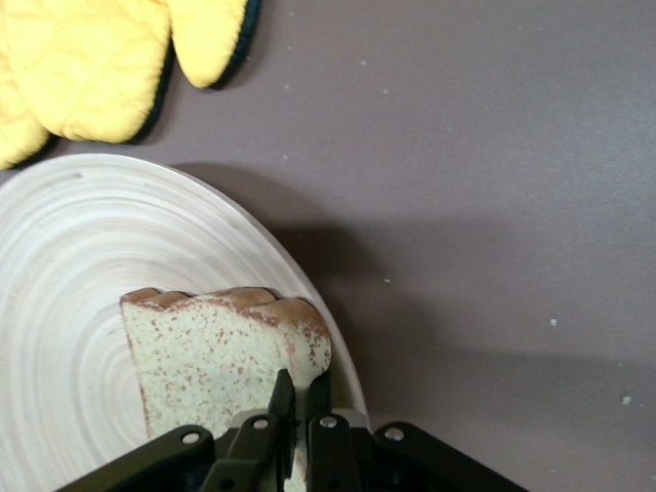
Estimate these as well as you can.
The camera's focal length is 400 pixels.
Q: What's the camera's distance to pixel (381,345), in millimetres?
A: 206 mm
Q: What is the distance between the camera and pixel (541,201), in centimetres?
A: 17.5 cm
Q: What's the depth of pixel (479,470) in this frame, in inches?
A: 3.7 in
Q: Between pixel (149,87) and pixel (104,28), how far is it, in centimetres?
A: 4.1 cm
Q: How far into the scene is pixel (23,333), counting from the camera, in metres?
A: 0.266 m
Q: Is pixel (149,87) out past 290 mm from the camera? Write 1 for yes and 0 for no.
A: 0
